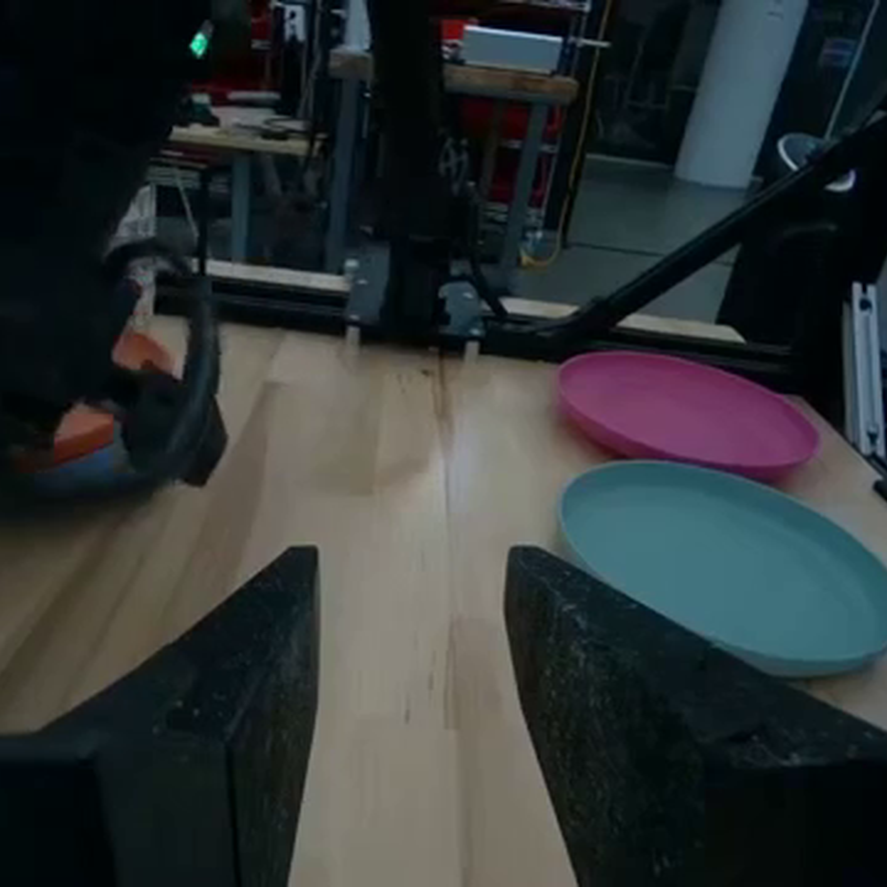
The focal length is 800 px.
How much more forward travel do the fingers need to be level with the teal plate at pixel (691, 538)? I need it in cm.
Looks like 33.4 cm.
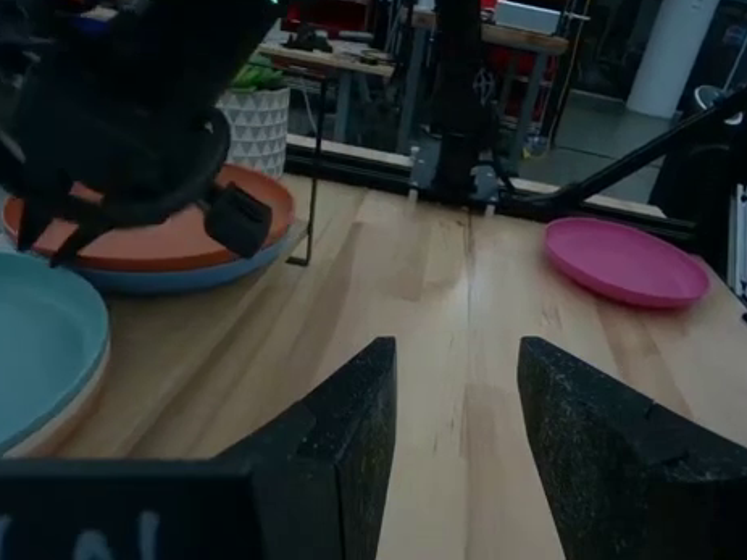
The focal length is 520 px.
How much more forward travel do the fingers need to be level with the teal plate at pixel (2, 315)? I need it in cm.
Looks like 18.9 cm.
